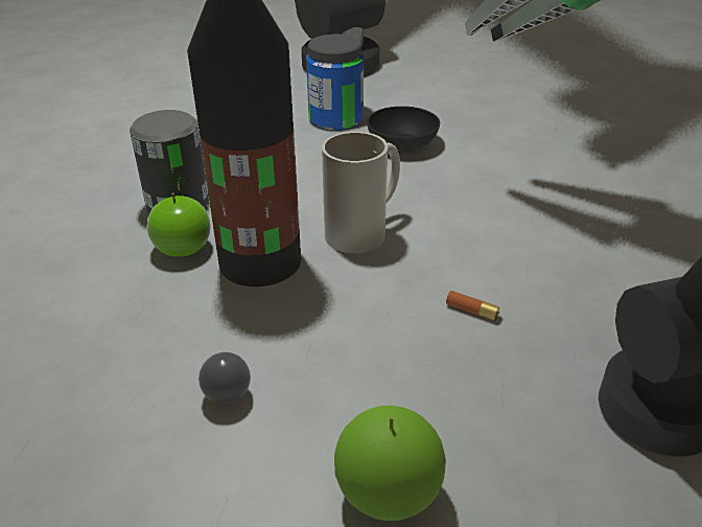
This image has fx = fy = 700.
straight-line distance the mug @ <356, 189> to the bowl @ <404, 127>	30cm
the spot at <221, 361> distance from lens	56cm
the ball @ <224, 377> to the can @ <169, 157> straight line	30cm
nearer of the ball @ <224, 377> and the mug @ <356, 189>	the ball
the spot at <197, 46> camera depth	58cm
range the spot at <197, 46> to the spot at <221, 361>	26cm
distance from camera to the bowl @ <404, 127>	98cm
